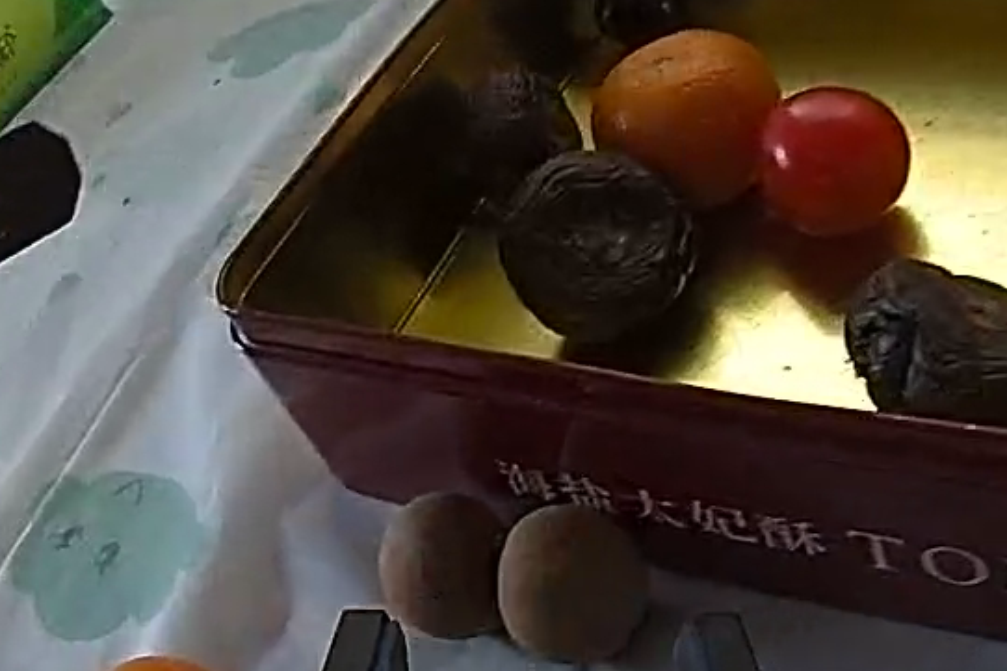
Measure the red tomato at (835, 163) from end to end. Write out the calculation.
True size ≈ 2.9 cm
Endpoints: (835, 88), (835, 235)
Size in pixels = 235 - 88 = 147 px
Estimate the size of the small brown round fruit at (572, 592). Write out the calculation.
True size ≈ 2.5 cm
Endpoints: (572, 504), (572, 662)
Size in pixels = 662 - 504 = 158 px
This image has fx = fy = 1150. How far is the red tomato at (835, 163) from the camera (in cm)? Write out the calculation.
Distance from the camera = focal length · true size / size in pixels = 1150 · 2.9 / 147 = 22.7 cm
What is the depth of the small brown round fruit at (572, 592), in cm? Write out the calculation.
Distance from the camera = focal length · true size / size in pixels = 1150 · 2.5 / 158 = 18.2 cm
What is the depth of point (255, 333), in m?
0.197
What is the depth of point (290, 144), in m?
0.333
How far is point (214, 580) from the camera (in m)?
0.224
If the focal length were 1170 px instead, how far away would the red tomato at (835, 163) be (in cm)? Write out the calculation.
Distance from the camera = focal length · true size / size in pixels = 1170 · 2.9 / 147 = 23.1 cm
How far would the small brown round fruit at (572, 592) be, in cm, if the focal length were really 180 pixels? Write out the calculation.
Distance from the camera = focal length · true size / size in pixels = 180 · 2.5 / 158 = 2.8 cm
